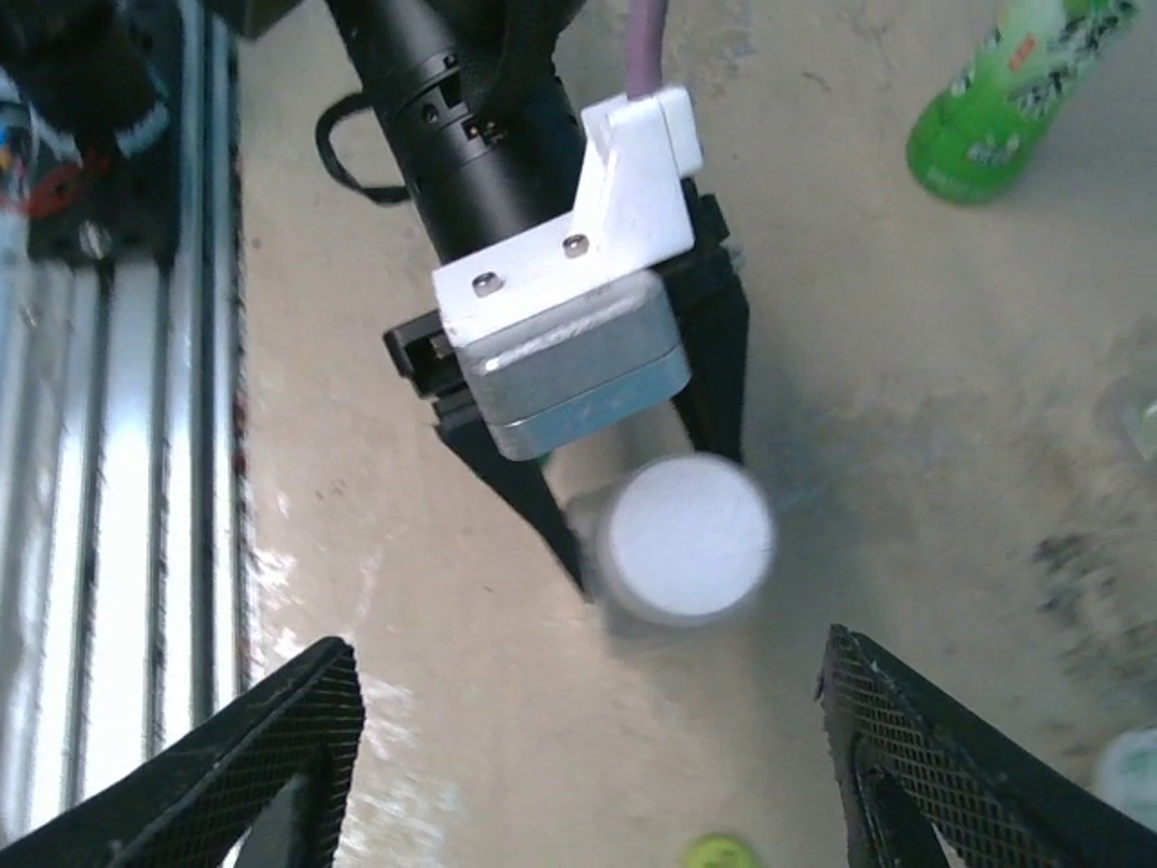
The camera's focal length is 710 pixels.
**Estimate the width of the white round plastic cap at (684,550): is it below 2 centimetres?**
No

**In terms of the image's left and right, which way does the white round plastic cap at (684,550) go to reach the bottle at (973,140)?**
Right

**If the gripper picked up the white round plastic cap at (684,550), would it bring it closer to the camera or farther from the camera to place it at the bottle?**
Farther

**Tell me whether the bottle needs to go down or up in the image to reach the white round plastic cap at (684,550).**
Down

